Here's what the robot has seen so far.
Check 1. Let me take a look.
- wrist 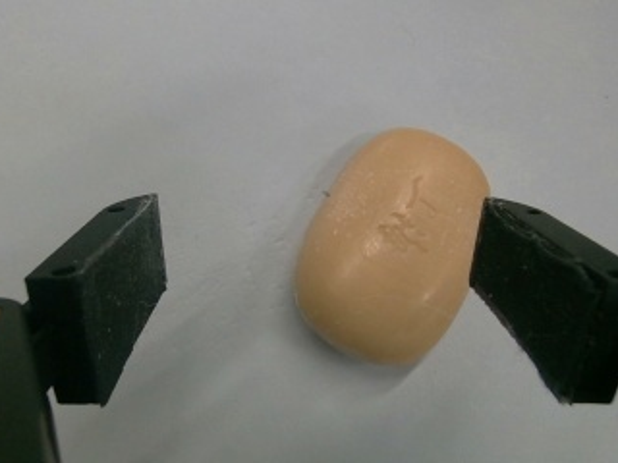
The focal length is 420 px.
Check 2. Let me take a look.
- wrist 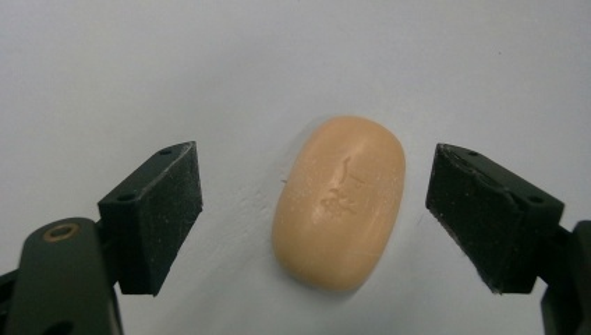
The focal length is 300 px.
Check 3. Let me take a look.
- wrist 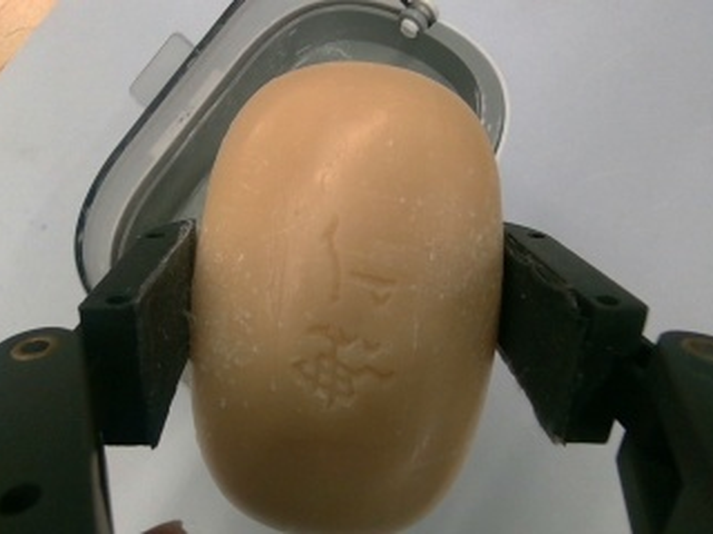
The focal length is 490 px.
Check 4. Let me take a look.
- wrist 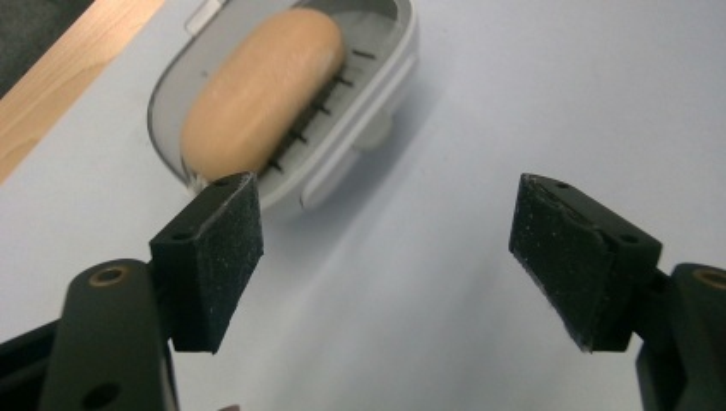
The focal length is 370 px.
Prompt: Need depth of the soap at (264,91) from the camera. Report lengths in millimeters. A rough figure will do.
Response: 150

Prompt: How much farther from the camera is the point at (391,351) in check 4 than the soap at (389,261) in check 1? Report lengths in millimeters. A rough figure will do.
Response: 52

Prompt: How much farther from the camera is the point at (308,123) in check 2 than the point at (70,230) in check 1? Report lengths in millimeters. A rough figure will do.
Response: 43

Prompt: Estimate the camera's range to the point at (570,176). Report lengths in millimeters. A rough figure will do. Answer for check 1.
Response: 198

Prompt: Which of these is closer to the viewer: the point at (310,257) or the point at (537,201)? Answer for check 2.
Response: point at (537,201)

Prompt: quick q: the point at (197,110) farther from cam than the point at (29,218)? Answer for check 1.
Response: yep

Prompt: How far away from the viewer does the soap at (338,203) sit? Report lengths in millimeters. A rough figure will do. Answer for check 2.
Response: 143

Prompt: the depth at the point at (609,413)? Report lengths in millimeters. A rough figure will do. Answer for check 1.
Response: 155

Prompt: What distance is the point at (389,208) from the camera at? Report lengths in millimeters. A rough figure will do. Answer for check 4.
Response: 199

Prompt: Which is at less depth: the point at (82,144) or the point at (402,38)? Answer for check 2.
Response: point at (82,144)

